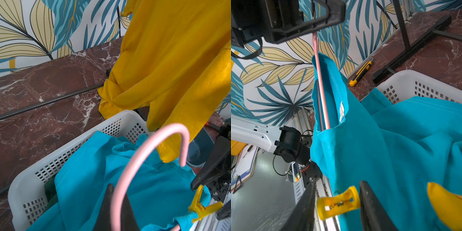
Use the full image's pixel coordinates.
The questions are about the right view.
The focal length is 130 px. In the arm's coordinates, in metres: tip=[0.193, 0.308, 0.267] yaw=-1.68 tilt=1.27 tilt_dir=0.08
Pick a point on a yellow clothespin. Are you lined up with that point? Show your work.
Yellow clothespin: pixel (338, 202)
Where the gripper would land if lowered vertically: (342, 190)
Gap right in the image ≈ -0.002 m
Gap up in the image ≈ -0.007 m
Image right, in the arm's axes = (cos(yaw), sin(yaw)) = (cos(-1.68), sin(-1.68)) = (-0.109, -0.994)
Image up, in the arm's axes = (-sin(yaw), cos(yaw)) = (0.994, -0.109)
Move = gap right × image right + gap up × image up = -0.002 × (-0.109, -0.994) + (-0.007) × (0.994, -0.109) = (-0.007, 0.003) m
Goal = tip + move = (0.193, 0.308) + (-0.007, 0.003) = (0.186, 0.311) m
Distance to move = √((-0.007)² + 0.003²) = 0.008 m
Lined up (within 0.02 m)? 0.008 < 0.02, so yes
